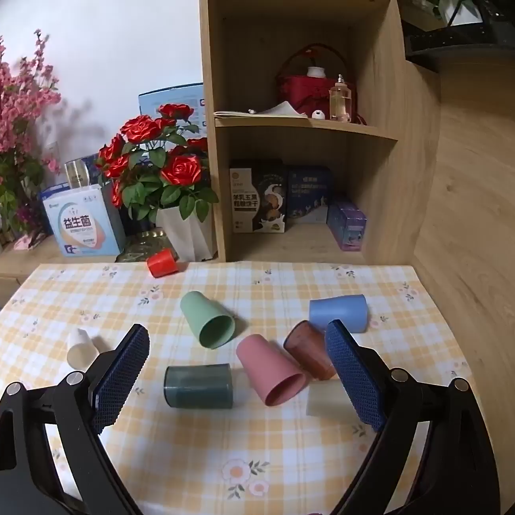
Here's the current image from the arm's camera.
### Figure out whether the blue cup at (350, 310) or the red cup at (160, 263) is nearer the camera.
blue cup

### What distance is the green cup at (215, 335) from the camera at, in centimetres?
42.9

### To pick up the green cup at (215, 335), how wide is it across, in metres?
0.065

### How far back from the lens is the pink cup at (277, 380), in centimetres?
28.6

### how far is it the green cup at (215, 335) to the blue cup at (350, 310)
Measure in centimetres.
24.3

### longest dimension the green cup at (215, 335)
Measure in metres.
0.115

